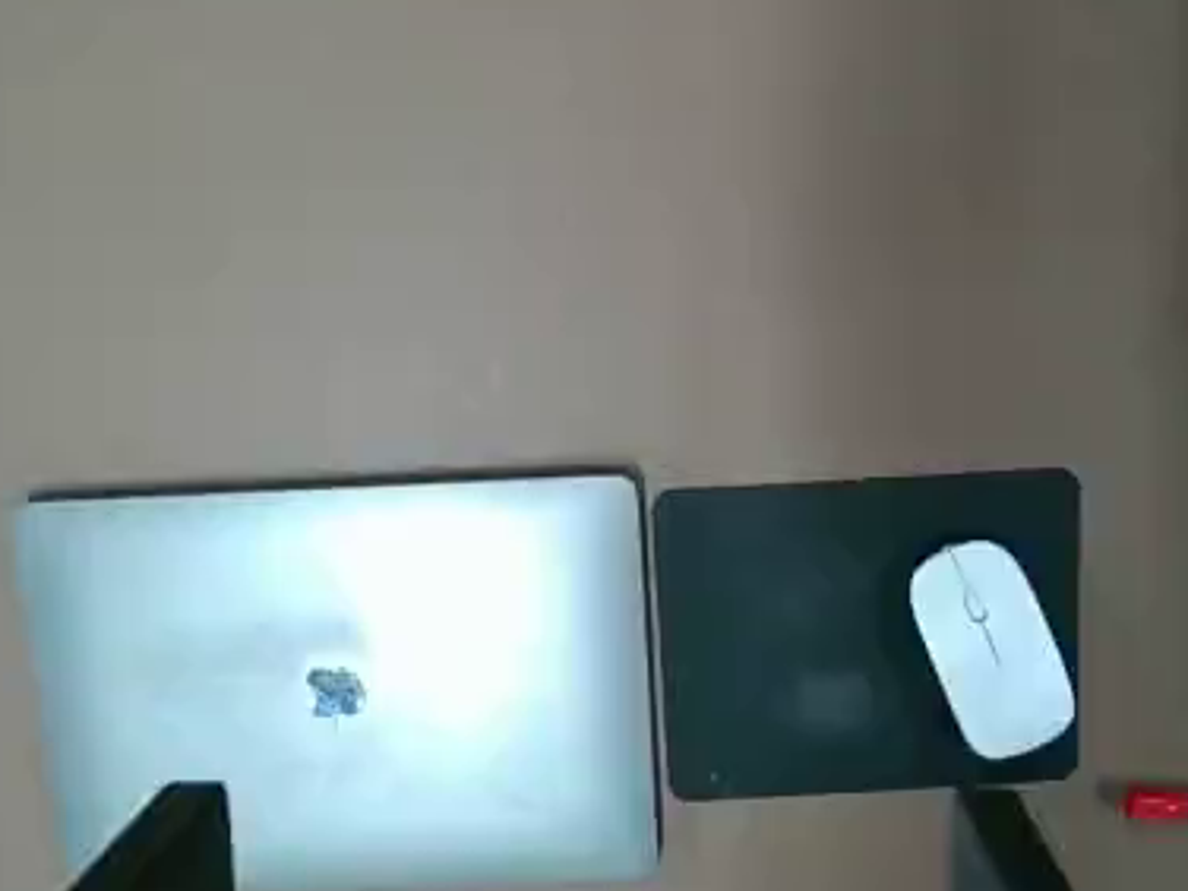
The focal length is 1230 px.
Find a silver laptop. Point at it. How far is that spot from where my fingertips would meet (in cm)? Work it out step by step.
Where the fingertips would meet: pixel (601, 803), depth ≈ 15.6 cm
Silver laptop: pixel (402, 665), depth ≈ 60.3 cm
Forward = object depth - fingertip depth = 60.3 - 15.6 = 44.7 cm
Right of the fingertips ≈ -12.1 cm
Down from the fingertips ≈ 7.7 cm
Total distance = √(forward² + right² + down²) = √(44.7² + (-12.1)² + 7.7²) = 46.9 cm
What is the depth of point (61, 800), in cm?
62.3
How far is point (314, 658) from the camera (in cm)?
60.2
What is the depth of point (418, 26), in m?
0.560
